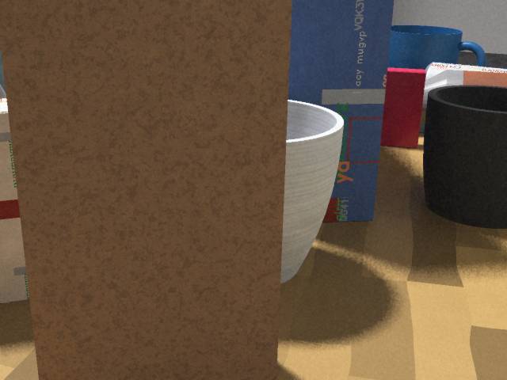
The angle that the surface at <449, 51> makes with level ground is 88°.
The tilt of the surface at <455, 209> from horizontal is 79°.
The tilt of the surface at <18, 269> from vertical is 0°.
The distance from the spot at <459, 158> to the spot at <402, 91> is 17.1 cm.
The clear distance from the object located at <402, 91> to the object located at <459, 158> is 6.8 cm.
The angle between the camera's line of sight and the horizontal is 21°.
